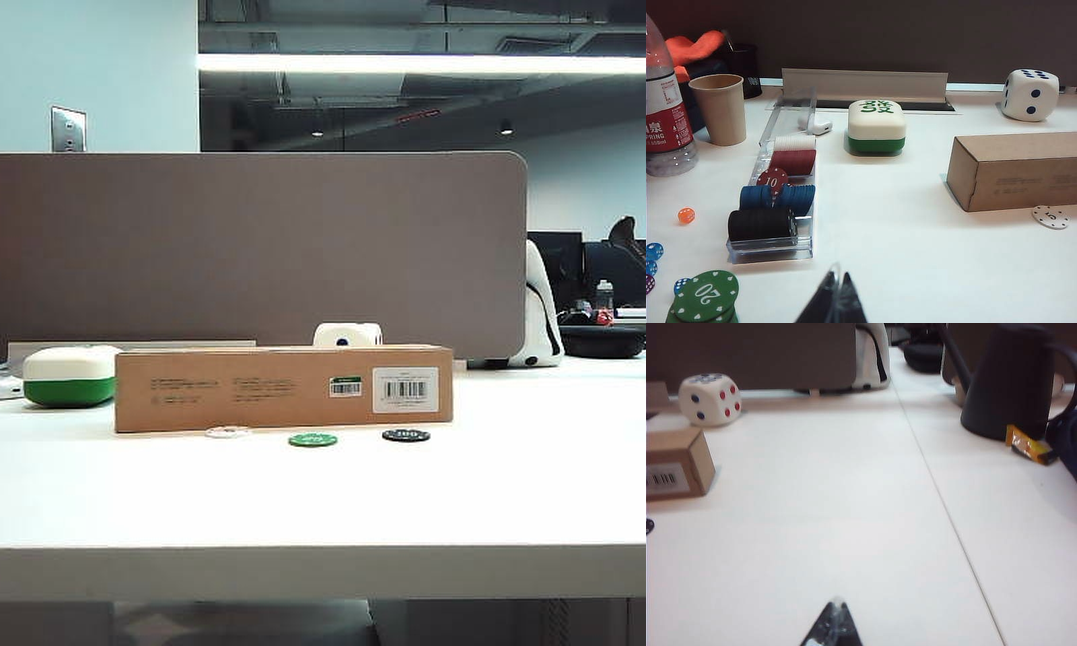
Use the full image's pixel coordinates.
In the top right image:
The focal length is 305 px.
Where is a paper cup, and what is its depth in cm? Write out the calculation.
Position in the image: (719, 109)
Edges: (715, 74), (718, 145)
Size in pixels = sqrt((718 - 715)**2 + (145 - 74)**2) = 71 px
True size ~ 11.1 cm
Depth = focal length * true size / size in pixels = 305 * 11.1 / 71 = 47.7 cm
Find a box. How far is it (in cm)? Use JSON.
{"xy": [1013, 172], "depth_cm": 33.7}
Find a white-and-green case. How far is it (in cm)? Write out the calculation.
Position in the image: (876, 125)
Edges: (847, 127), (905, 128)
Size in pixels = sqrt((905 - 847)**2 + (128 - 127)**2) = 58 px
True size ~ 8.4 cm
Depth = focal length * true size / size in pixels = 305 * 8.4 / 58 = 44.2 cm
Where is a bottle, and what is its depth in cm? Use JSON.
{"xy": [662, 114], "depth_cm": 36.6}
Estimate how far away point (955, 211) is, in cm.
35.8
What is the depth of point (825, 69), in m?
0.718
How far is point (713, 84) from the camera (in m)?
0.475
